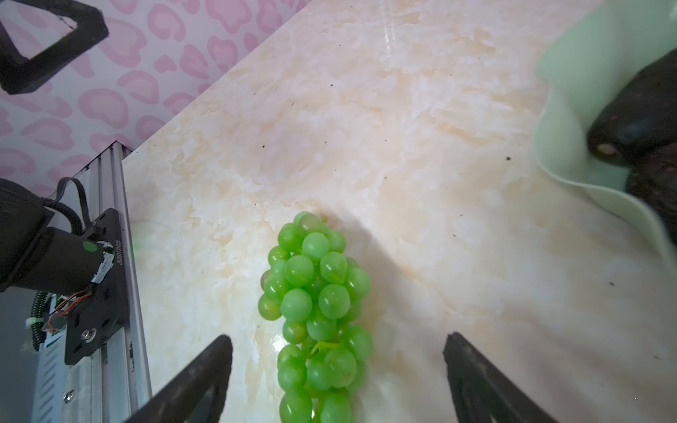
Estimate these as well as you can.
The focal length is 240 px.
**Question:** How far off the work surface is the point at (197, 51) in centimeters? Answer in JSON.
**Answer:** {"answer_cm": 3.0}

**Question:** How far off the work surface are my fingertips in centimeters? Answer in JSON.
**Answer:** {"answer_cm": 8.7}

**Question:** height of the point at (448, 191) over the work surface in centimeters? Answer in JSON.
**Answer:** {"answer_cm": 0.0}

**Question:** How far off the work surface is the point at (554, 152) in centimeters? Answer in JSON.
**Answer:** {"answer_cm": 5.4}

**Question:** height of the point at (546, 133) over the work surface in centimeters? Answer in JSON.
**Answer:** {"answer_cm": 6.0}

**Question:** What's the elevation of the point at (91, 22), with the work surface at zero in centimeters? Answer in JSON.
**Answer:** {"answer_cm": 16.9}

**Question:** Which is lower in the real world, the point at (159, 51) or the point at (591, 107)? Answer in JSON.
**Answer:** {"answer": "point at (591, 107)"}

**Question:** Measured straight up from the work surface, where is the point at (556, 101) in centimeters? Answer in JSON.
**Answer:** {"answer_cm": 6.4}

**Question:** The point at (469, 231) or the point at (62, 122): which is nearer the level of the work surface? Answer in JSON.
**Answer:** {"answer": "point at (469, 231)"}

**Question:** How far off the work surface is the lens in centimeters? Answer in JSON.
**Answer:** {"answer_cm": 18.7}

